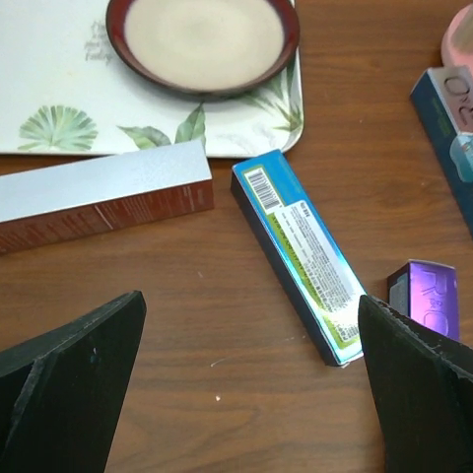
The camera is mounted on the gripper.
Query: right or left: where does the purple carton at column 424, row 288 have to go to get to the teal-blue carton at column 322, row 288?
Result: left
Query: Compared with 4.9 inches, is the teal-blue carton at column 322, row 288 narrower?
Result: yep
